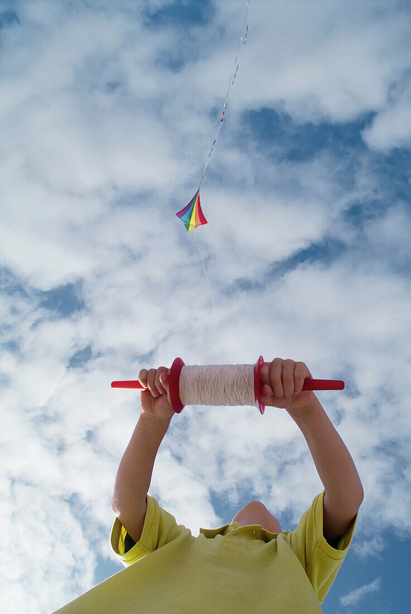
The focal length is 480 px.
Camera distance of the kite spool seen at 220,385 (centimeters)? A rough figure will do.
64 centimeters
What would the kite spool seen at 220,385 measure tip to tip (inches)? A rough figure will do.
12 inches
